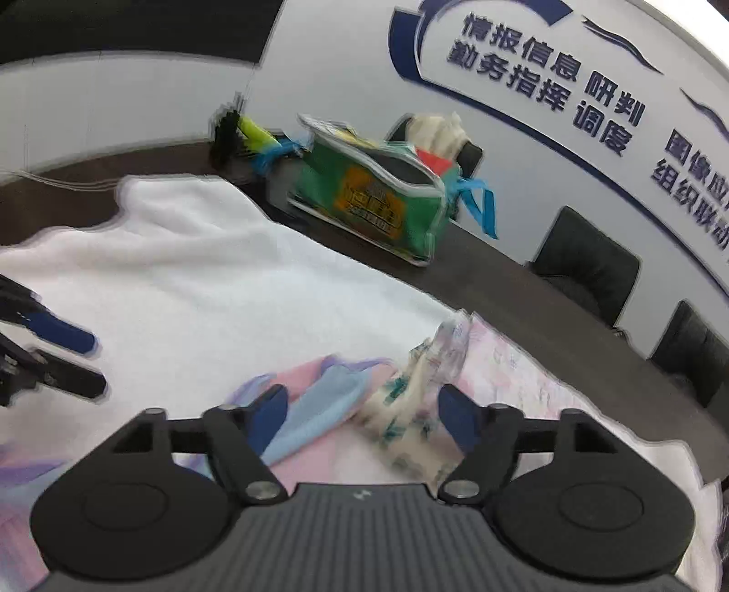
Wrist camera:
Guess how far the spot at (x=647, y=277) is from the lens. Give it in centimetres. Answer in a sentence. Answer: The camera sees the spot at (x=647, y=277) at a depth of 180 cm.
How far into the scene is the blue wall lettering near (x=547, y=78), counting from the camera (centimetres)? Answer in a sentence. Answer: The range from the camera to the blue wall lettering near (x=547, y=78) is 162 cm.
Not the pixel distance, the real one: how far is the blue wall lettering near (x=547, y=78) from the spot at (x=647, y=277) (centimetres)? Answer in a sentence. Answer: Between the blue wall lettering near (x=547, y=78) and the spot at (x=647, y=277), the distance is 155 cm.
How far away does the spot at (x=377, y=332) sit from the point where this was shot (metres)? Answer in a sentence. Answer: The distance between the lens and the spot at (x=377, y=332) is 0.37 m.
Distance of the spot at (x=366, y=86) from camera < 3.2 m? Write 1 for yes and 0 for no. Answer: 1
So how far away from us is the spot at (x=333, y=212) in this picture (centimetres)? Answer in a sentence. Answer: The estimated depth of the spot at (x=333, y=212) from the camera is 56 cm.
